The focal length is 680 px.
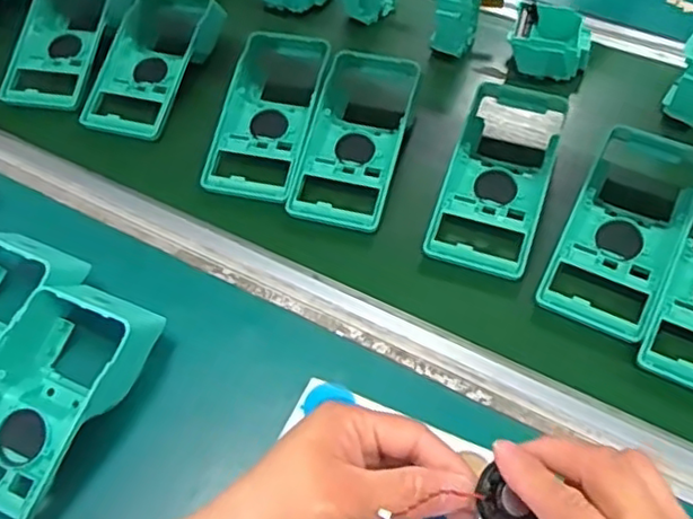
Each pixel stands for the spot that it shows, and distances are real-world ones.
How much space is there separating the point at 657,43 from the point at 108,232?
59.0 centimetres

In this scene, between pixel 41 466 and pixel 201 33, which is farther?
pixel 201 33

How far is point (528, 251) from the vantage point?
0.531m

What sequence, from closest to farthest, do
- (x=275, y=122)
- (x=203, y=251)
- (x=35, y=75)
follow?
(x=203, y=251) → (x=275, y=122) → (x=35, y=75)

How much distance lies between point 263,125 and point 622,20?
1.397 ft

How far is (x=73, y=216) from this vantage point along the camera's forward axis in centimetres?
58.2

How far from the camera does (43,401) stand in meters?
0.465

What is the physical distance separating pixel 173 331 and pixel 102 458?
100 mm

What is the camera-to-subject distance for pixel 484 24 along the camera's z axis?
72.0 cm

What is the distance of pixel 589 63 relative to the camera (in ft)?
2.295

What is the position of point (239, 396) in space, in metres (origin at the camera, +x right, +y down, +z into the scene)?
(-0.074, 0.095, 0.475)

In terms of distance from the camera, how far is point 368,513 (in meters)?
0.285

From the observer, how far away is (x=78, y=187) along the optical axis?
1.997ft

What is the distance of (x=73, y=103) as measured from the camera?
26.84 inches

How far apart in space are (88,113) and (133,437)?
13.51 inches

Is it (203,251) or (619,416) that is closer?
(619,416)

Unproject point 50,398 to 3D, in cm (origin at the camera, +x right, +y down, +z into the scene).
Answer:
(-20.3, 9.6, 47.0)

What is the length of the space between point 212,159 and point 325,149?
0.101m

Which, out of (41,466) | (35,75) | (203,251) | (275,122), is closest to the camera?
(41,466)

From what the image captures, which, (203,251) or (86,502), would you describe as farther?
(203,251)

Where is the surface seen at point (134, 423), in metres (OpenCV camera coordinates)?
(-0.144, 0.111, 0.465)

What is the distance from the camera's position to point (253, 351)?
496 millimetres

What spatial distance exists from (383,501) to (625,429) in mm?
240
